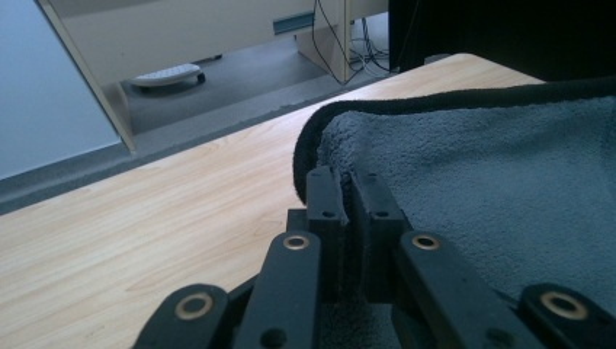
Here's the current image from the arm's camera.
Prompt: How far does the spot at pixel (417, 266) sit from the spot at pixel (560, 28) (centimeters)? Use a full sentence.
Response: Measured in 3D, the distance from the spot at pixel (560, 28) to the spot at pixel (417, 266) is 136.5 centimetres.

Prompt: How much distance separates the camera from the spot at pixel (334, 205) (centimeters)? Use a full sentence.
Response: The distance from the camera to the spot at pixel (334, 205) is 8.4 centimetres.

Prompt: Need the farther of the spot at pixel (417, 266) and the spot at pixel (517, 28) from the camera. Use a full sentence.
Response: Of the pair the spot at pixel (417, 266) and the spot at pixel (517, 28), the one farther out is the spot at pixel (517, 28).

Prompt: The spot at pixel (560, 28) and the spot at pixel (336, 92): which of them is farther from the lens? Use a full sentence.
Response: For the spot at pixel (560, 28) versus the spot at pixel (336, 92), the deeper object is the spot at pixel (336, 92).

